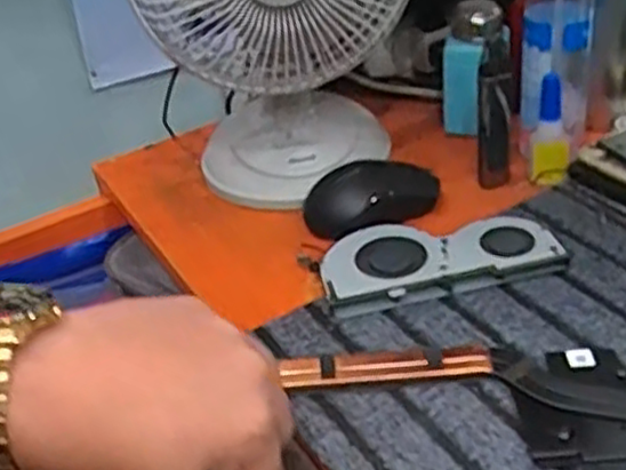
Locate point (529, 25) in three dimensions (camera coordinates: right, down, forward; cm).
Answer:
(16.2, -15.6, 59.9)

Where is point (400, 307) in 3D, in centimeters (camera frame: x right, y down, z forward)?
(5.4, 4.4, 49.7)

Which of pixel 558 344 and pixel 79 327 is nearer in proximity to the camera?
pixel 79 327

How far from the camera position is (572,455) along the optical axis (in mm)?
390

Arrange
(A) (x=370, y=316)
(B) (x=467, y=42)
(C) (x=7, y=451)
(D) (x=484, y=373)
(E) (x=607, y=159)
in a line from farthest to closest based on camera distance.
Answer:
1. (B) (x=467, y=42)
2. (E) (x=607, y=159)
3. (A) (x=370, y=316)
4. (D) (x=484, y=373)
5. (C) (x=7, y=451)

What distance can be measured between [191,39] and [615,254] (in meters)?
0.328

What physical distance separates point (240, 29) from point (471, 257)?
0.227 meters

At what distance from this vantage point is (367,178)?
0.577 m

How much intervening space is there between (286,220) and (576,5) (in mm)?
269

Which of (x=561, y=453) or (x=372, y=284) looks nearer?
(x=561, y=453)

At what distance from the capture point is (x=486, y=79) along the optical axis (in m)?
0.573

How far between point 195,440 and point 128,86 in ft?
3.811

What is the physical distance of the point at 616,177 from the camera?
1.834ft

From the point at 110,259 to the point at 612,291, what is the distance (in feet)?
1.314

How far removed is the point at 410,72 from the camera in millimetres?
822

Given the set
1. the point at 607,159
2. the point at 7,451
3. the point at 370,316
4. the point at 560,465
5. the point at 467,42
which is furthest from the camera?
the point at 467,42

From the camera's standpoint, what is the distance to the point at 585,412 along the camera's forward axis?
412mm

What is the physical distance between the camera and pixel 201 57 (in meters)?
0.591

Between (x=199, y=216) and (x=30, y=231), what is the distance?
164 mm

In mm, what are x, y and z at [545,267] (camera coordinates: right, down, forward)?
(147, 20, 509)

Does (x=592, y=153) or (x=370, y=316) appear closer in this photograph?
(x=370, y=316)

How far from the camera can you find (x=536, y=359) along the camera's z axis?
44.7 centimetres

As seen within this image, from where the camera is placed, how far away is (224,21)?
0.567 metres
